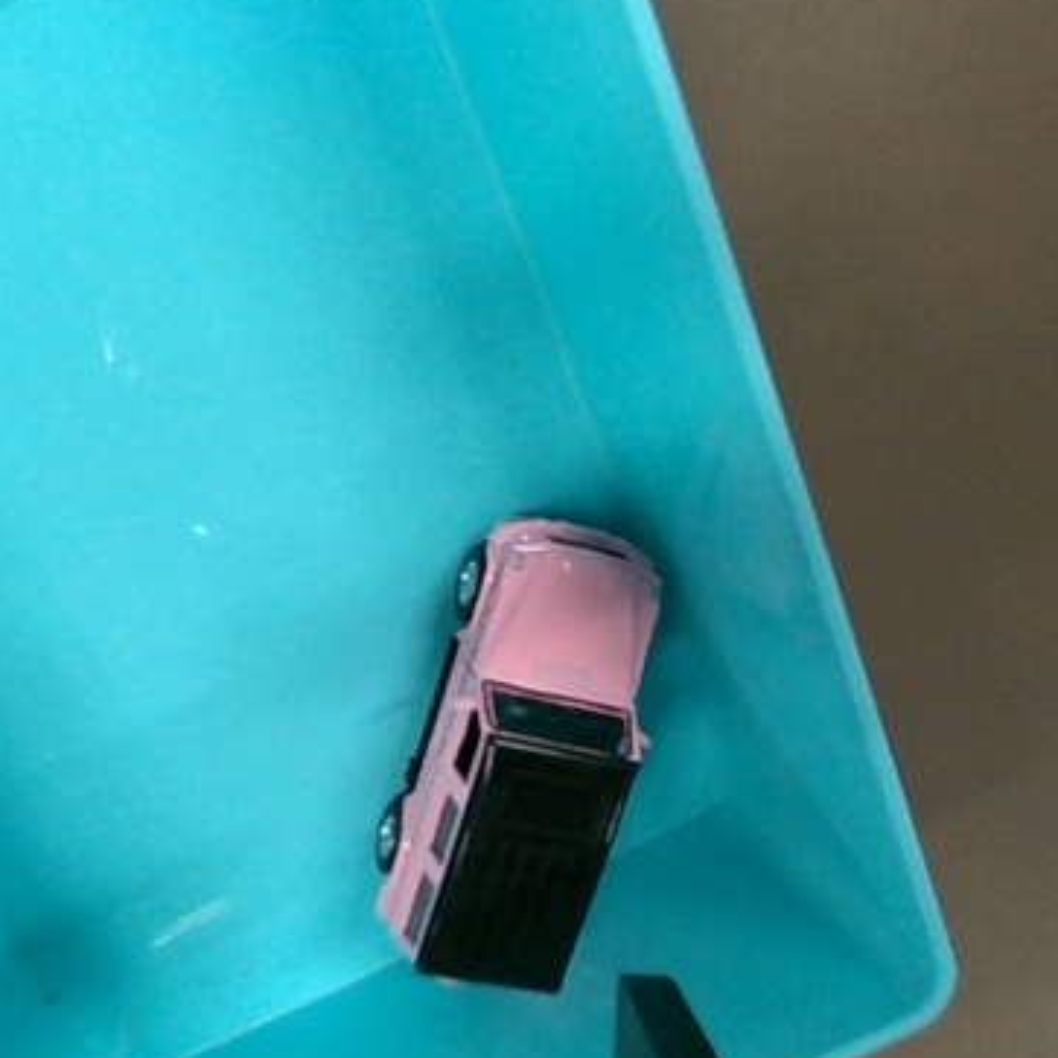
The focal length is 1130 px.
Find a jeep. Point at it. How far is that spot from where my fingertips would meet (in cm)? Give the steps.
Where the fingertips would meet: pixel (296, 1000), depth ≈ 16.4 cm
Jeep: pixel (526, 744), depth ≈ 28.3 cm
Forward = object depth - fingertip depth = 28.3 - 16.4 = 11.9 cm
Right of the fingertips ≈ 5.0 cm
Down from the fingertips ≈ -2.1 cm
Straight-line distance = sqrt(forward^2 + right^2 + down^2) = sqrt(11.9^2 + 5.0^2 + (-2.1)^2) = 13.1 cm
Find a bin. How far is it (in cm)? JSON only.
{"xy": [18, 470], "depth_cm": 30.7}
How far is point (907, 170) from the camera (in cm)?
33.2
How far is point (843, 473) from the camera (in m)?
0.36
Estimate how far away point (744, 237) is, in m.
0.34
